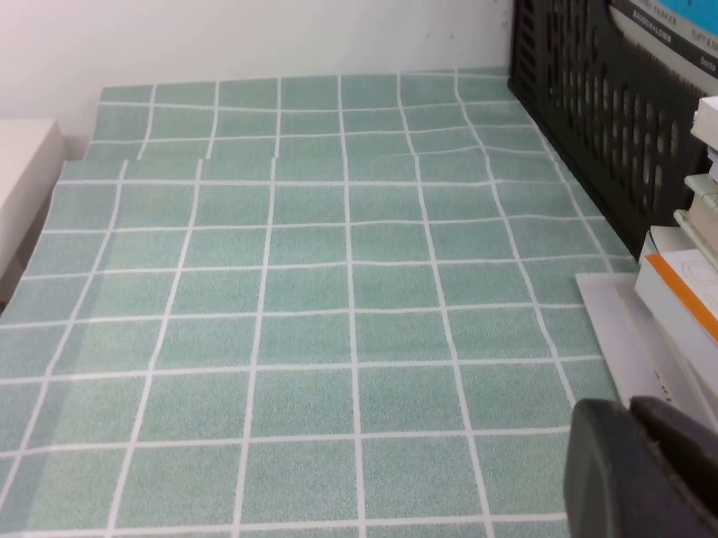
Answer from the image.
Quick one: pixel (183, 175) or pixel (578, 260), which is farther out from the camera?
A: pixel (578, 260) B: pixel (183, 175)
B: pixel (183, 175)
Tell me the distance between the camera and pixel (129, 406).
A: 32.7 cm B: 4.6 cm C: 8.9 cm D: 17.1 cm
A: 32.7 cm
need distance pixel (159, 157) to pixel (107, 93)
A: 12.1 cm B: 22.4 cm C: 41.2 cm
A: 12.1 cm
What's the camera depth reading for pixel (504, 499)?
A: 56.8 cm B: 28.6 cm
B: 28.6 cm
What's the range from the camera to pixel (107, 93)?
A: 12.2 cm B: 26.6 cm C: 126.0 cm D: 57.9 cm
D: 57.9 cm
If I drew a straight line from pixel (504, 499) to pixel (183, 175), how long would it be?
A: 31.7 cm B: 58.7 cm
A: 31.7 cm
Tell me the distance from the viewpoint to pixel (191, 169).
A: 48.9 cm B: 102.9 cm
A: 48.9 cm
